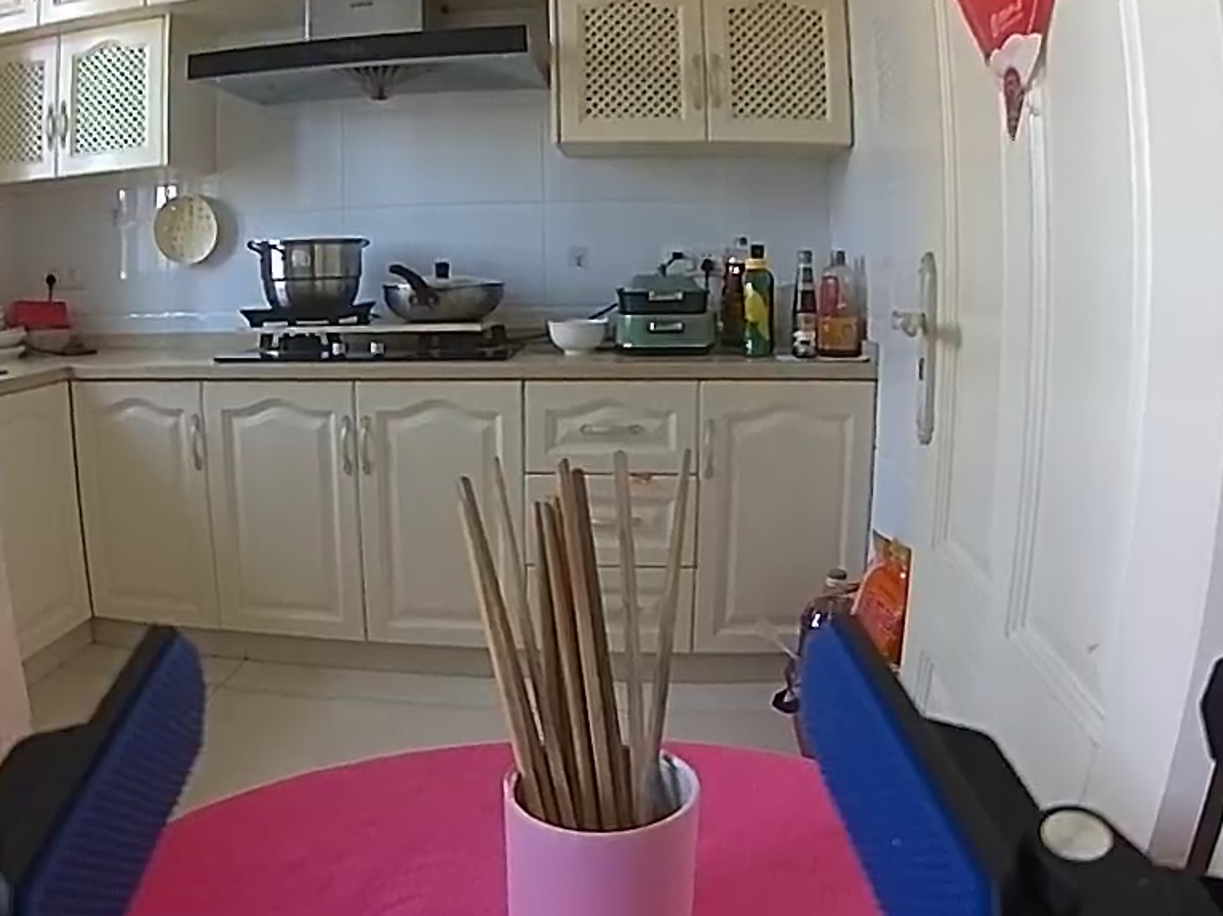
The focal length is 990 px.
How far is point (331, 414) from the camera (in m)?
2.36
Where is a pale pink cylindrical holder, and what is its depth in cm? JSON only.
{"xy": [600, 910], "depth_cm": 34.8}
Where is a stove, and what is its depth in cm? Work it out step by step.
Pixel: (290, 341)
Edges: (259, 335), (507, 332)
Span in the image = √((507 - 259)² + (335 - 332)²) = 248 px
Physical span ≈ 65.1 cm
Distance from the camera = focal length · physical span / span in the image = 990 · 65.1 / 248 = 259.9 cm
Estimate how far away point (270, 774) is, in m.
1.90
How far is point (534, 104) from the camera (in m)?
2.63
